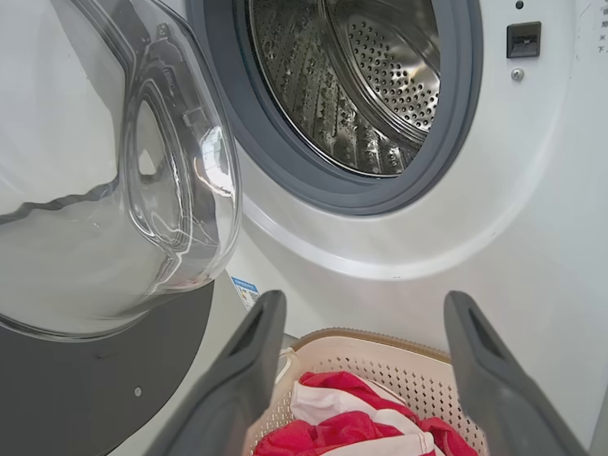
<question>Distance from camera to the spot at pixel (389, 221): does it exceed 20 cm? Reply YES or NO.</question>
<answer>YES.</answer>
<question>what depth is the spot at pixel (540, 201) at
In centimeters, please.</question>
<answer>29.6 cm.</answer>
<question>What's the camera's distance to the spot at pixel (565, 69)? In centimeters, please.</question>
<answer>25.0 cm.</answer>
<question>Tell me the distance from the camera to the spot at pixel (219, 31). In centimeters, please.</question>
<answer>47.9 cm.</answer>
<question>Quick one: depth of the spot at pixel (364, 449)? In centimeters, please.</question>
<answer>41.8 cm.</answer>
